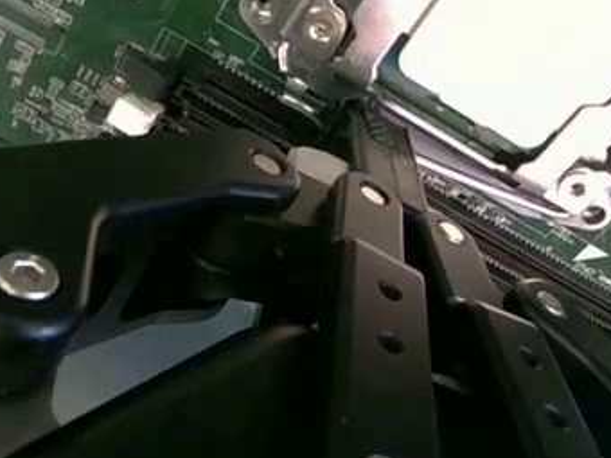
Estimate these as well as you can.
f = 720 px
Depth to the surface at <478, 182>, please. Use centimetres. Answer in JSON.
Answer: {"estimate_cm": 16.8}
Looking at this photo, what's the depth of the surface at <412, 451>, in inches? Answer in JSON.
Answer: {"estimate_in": 2.8}
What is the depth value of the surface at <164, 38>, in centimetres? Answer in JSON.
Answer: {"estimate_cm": 15.5}
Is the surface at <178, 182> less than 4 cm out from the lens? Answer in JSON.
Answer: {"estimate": false}
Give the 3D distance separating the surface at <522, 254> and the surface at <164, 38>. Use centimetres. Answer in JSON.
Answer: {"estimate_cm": 10.1}
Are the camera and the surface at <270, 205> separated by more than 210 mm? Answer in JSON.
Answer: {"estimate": false}
